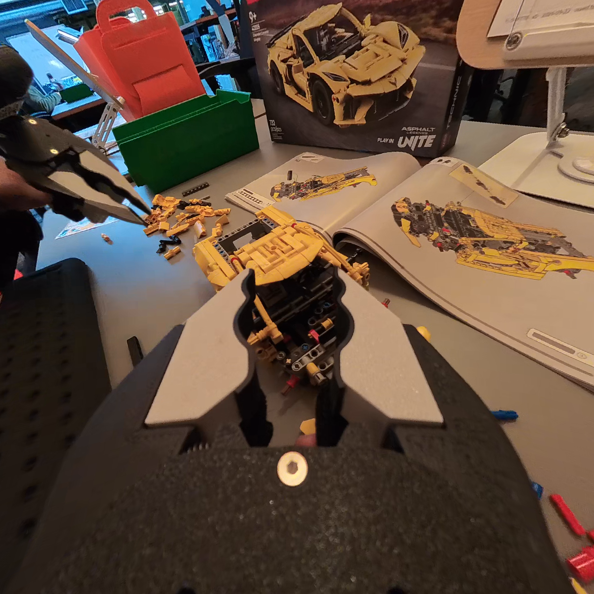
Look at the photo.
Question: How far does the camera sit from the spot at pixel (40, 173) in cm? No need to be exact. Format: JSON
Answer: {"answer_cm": 29}

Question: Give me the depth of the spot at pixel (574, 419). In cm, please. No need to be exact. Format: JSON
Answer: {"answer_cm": 15}

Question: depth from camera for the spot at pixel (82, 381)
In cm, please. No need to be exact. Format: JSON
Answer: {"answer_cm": 22}

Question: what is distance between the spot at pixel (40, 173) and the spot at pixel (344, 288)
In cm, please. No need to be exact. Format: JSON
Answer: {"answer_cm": 39}

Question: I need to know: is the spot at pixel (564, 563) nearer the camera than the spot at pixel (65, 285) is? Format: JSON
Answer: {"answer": true}

